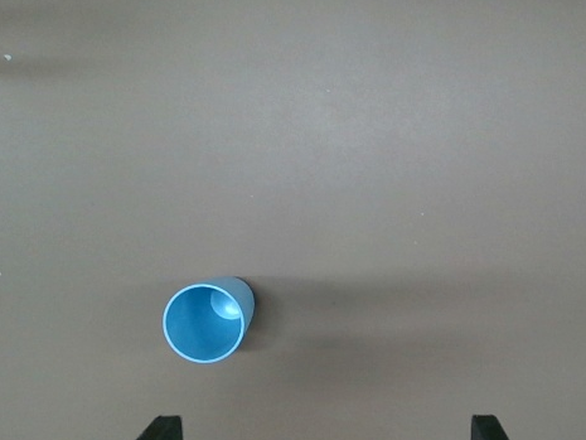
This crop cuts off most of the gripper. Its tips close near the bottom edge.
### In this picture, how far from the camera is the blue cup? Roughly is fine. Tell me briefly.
The camera is 56 cm from the blue cup.

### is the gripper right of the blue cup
Yes

